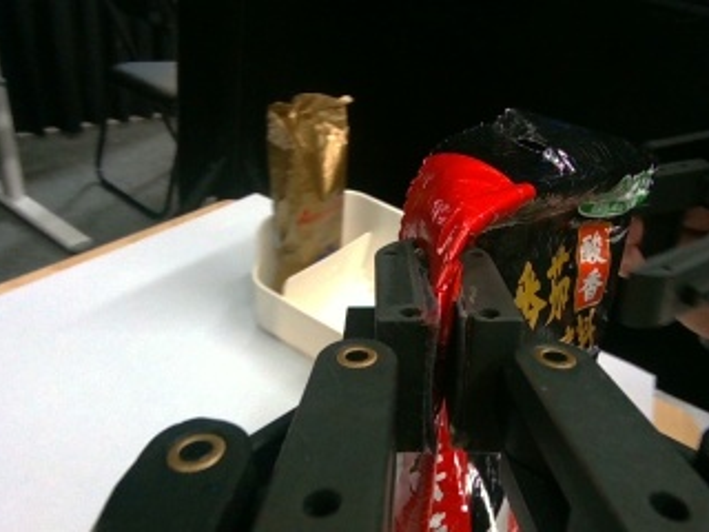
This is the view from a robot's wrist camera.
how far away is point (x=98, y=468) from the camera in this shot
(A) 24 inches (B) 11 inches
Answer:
B
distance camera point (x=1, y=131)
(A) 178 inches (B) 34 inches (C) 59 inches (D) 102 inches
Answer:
C
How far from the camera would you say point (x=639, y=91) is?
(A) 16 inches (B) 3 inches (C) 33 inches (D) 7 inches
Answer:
C
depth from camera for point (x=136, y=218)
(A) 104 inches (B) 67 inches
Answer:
B
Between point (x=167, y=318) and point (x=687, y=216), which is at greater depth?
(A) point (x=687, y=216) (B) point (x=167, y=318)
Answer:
B
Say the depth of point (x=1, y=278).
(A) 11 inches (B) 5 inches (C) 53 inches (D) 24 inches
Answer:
C
